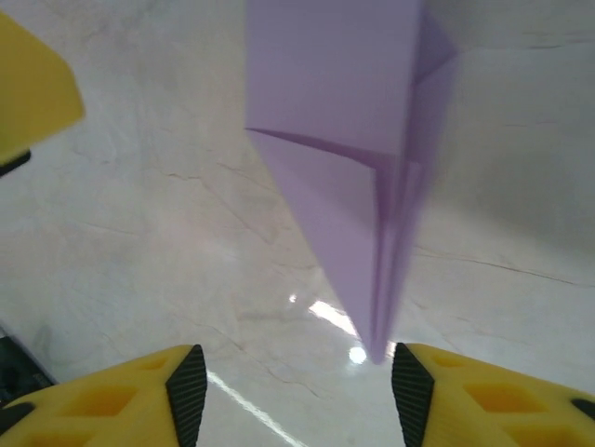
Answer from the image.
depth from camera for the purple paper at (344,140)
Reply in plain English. Around 0.169 m.
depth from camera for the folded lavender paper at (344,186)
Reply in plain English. Around 0.171 m.
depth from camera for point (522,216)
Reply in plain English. Around 0.135 m.
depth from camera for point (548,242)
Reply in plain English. Around 0.132 m.
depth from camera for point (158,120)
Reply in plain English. Around 0.232 m.
